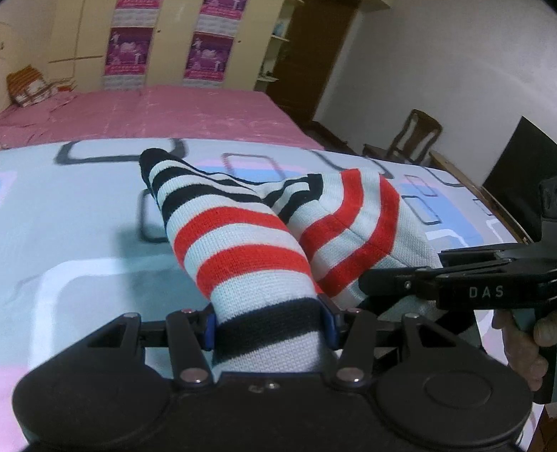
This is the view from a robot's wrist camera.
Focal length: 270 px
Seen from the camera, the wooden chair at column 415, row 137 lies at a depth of 88.9 inches.
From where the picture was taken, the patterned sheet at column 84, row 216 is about 10.5 inches away.
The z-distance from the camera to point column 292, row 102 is 125.7 inches.
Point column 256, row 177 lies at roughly 17.9 inches from the camera.
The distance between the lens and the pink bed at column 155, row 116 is 43.7 inches.
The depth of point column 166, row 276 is 9.8 inches.
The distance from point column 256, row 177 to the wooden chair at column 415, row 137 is 94.7 inches.
